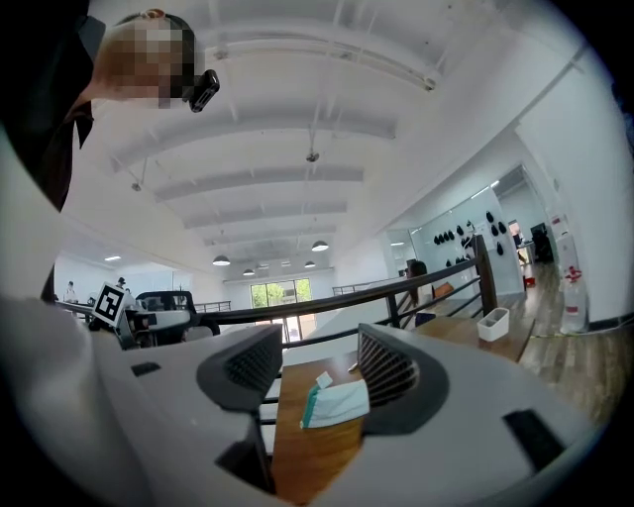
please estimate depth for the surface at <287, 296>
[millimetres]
approximately 6570 millimetres
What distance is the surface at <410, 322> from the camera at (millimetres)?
approximately 2335 millimetres
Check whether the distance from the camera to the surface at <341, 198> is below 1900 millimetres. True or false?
false
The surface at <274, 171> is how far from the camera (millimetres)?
approximately 3237 millimetres
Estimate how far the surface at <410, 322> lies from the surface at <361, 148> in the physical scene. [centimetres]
approximately 367.9 centimetres
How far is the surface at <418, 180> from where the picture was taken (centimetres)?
approximately 209.0 centimetres
